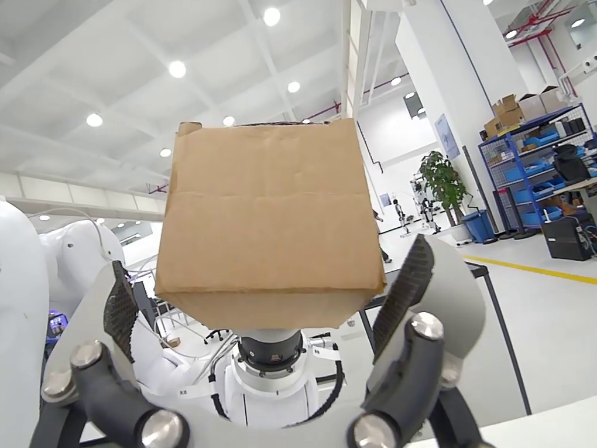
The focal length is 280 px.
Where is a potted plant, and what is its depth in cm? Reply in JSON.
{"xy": [448, 188], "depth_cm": 464.5}
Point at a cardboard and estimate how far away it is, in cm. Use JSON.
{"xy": [268, 237], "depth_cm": 10.2}
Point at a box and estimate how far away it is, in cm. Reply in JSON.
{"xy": [552, 98], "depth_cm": 364.8}
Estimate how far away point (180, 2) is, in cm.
375.9
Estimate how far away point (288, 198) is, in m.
0.109
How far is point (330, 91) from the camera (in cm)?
688.2
